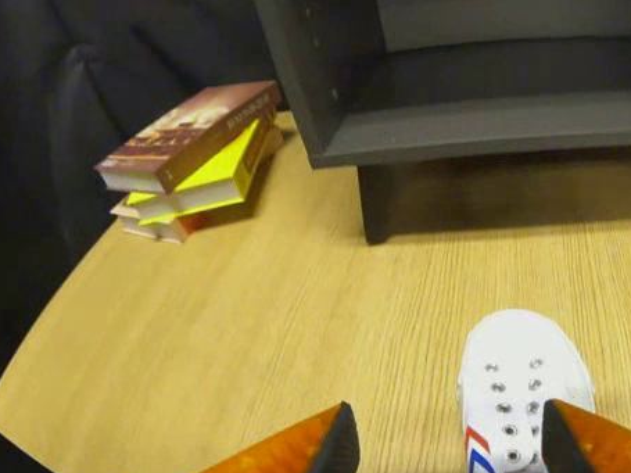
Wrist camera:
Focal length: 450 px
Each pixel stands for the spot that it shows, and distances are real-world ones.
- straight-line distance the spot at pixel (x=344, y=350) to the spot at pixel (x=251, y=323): 48 millimetres
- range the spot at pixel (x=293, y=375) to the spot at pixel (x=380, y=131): 114 millimetres
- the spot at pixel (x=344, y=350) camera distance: 168 millimetres
